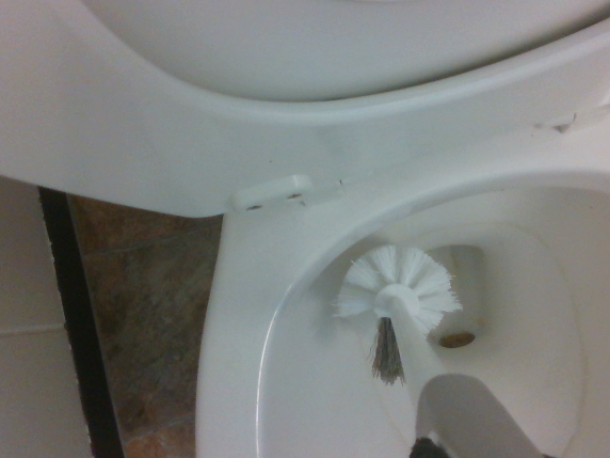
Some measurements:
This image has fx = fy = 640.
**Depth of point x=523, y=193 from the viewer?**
I'd estimate 17.2 inches.

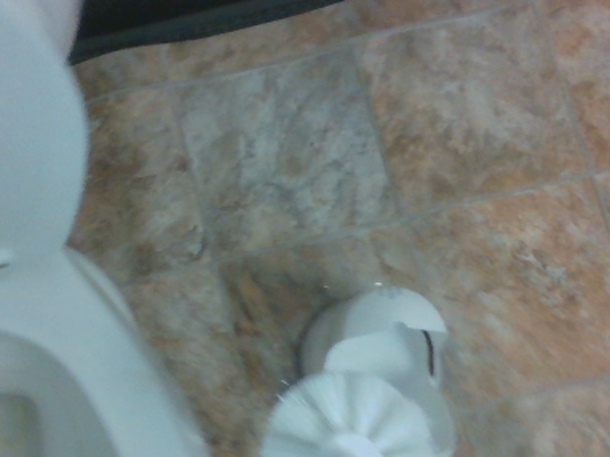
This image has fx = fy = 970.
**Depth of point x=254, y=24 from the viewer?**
I'd estimate 41.0 inches.

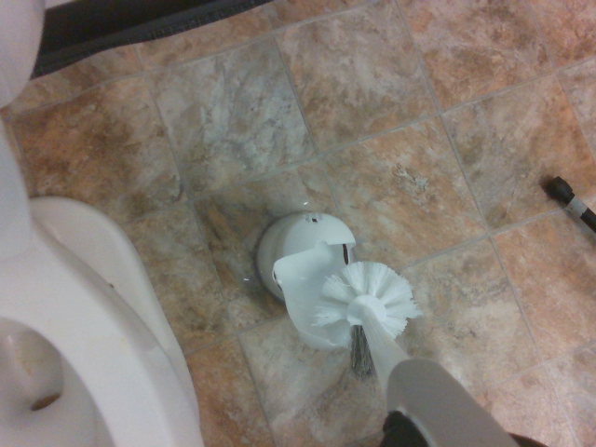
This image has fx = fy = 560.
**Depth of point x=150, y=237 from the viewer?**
I'd estimate 31.5 inches.

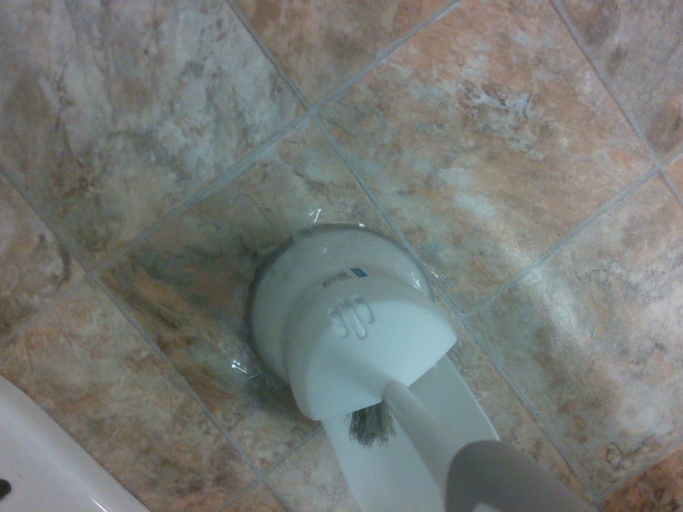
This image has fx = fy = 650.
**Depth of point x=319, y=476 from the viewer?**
I'd estimate 20.1 inches.

